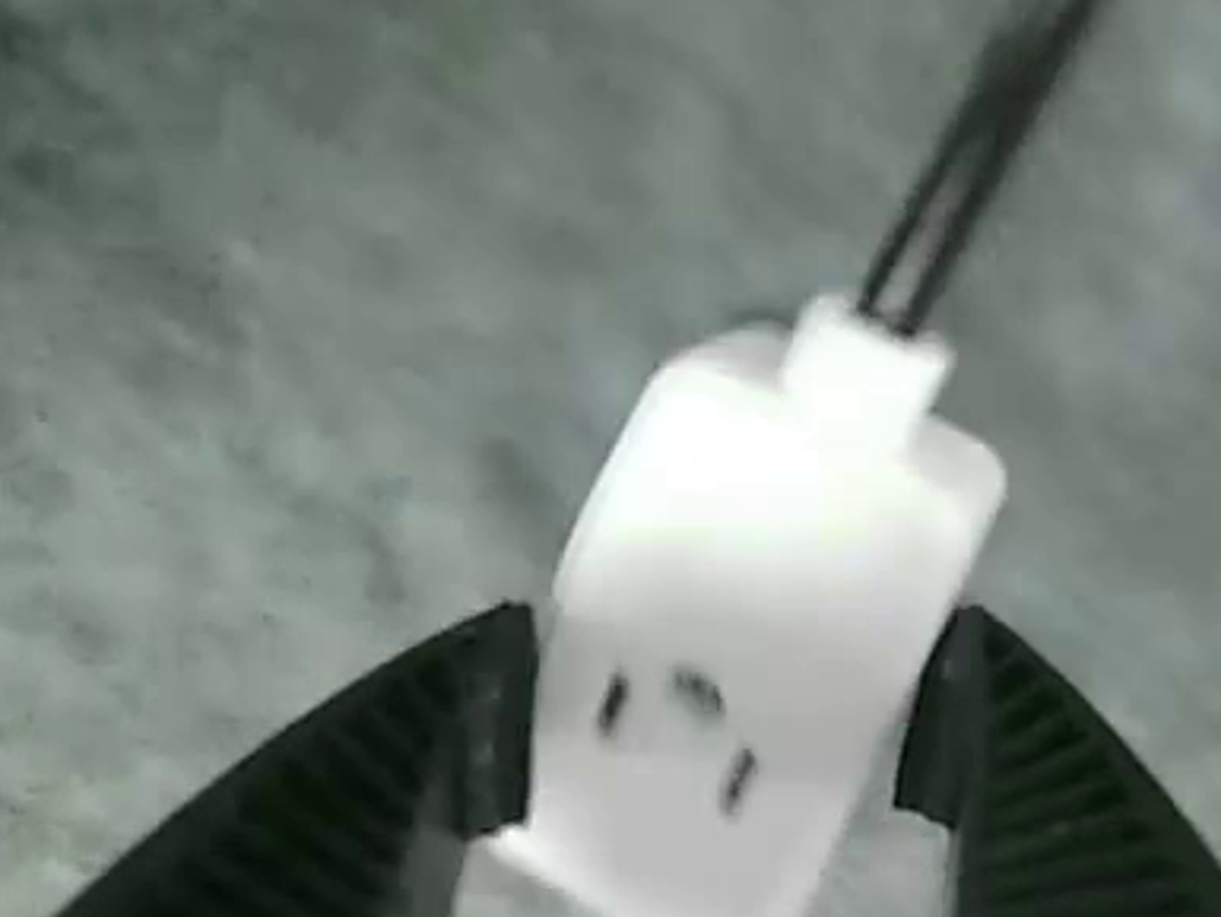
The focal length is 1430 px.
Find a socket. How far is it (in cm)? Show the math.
Pixel: (772, 531)
Opposite edges: (573, 534), (907, 701)
Size in pixels = sqrt((907 - 573)^2 + (701 - 534)^2) = 373 px
True size: about 3.1 cm
Depth = focal length * true size / size in pixels = 1430 * 3.1 / 373 = 11.9 cm
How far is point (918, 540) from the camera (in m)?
0.113
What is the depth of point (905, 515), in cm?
11.2
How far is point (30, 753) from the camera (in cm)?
13.9
